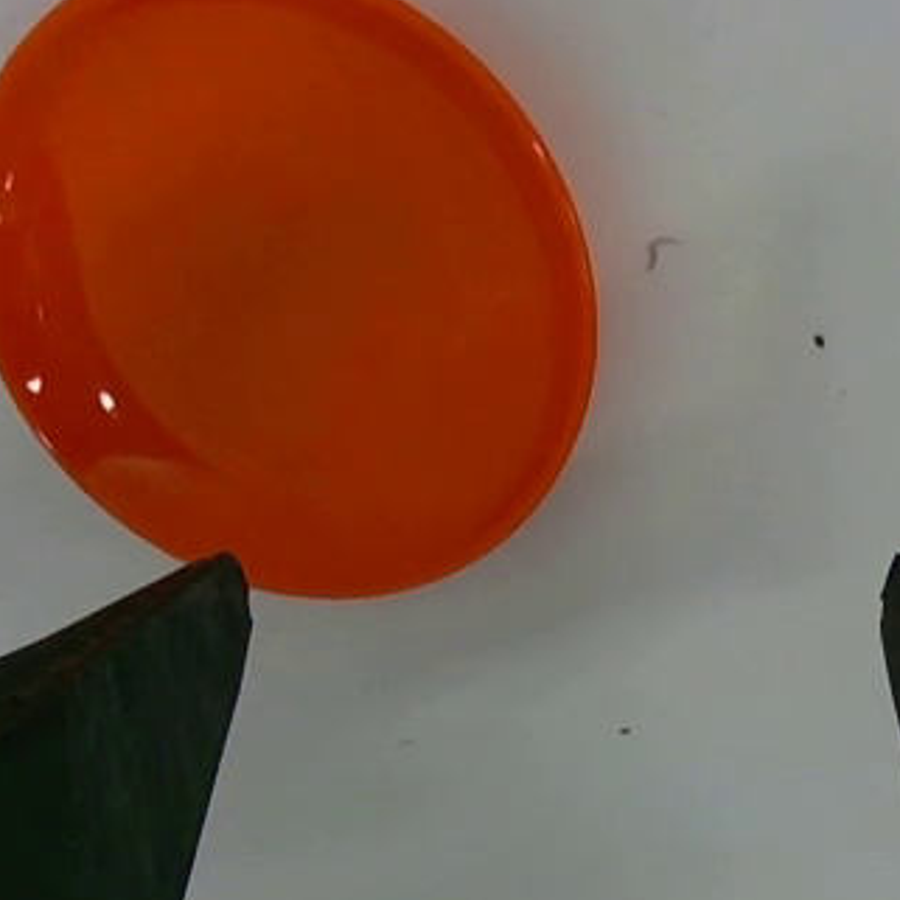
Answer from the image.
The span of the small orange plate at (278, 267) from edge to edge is 15.0 cm.
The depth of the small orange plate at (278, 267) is 25.3 cm.
